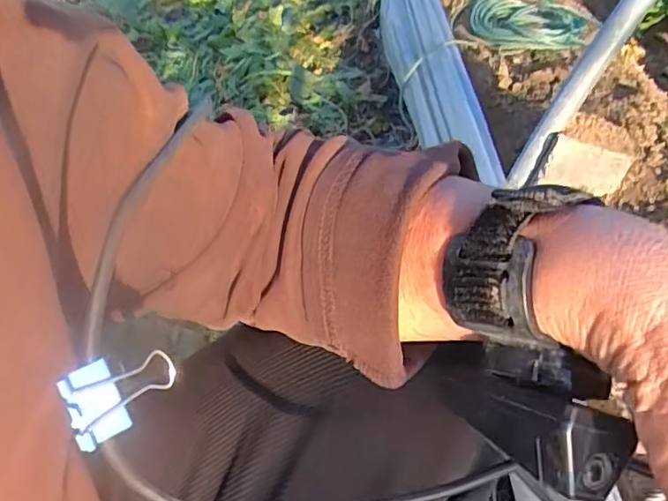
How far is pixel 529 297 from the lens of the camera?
0.180 meters

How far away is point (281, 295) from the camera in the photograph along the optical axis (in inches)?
10.49

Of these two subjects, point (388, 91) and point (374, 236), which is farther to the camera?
point (388, 91)

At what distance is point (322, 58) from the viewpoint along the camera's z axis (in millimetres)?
1450

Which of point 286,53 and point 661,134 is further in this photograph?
point 286,53

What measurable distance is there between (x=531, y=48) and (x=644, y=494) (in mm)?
784

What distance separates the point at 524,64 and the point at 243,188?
89.5cm

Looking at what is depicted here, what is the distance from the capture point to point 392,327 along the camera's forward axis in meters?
0.230

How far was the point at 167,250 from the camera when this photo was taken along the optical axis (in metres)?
0.241

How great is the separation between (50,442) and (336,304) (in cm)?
12.0

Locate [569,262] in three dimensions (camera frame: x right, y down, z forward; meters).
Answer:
(0.072, 0.004, 0.174)

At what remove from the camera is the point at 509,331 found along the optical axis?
190 millimetres

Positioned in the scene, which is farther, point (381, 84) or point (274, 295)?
point (381, 84)

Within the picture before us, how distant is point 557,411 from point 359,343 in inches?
3.46

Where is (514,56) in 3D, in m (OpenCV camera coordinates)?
(0.323, -0.347, 1.029)

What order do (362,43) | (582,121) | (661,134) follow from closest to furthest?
(582,121)
(661,134)
(362,43)

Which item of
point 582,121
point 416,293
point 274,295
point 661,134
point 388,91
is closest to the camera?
point 416,293

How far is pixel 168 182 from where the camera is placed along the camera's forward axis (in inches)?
8.77

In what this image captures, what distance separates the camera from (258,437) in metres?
0.286

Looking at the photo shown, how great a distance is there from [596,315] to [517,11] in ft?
3.632

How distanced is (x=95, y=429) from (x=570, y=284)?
15.4 cm

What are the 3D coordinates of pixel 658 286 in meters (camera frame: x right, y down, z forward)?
(0.086, 0.009, 0.152)

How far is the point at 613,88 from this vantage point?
0.912 metres
